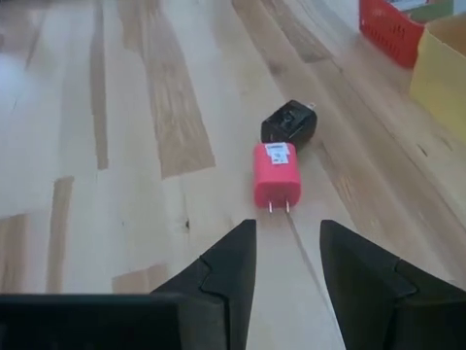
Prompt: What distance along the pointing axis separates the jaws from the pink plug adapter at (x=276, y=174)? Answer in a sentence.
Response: The axial distance from the jaws to the pink plug adapter at (x=276, y=174) is 11.6 cm.

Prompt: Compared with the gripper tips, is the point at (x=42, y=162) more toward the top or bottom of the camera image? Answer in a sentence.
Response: The point at (x=42, y=162) is closer to the top edge than the gripper tips.

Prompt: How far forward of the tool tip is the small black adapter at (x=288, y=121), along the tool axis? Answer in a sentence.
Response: In the gripper's forward direction, the gap from the tips to the small black adapter at (x=288, y=121) measures 16.5 cm.

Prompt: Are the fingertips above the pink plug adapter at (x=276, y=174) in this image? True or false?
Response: False.

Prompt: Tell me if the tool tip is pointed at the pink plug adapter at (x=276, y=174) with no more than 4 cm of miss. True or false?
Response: True.

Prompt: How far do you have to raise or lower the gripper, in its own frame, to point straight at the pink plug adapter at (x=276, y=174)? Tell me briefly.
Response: It's 2.2 cm down.

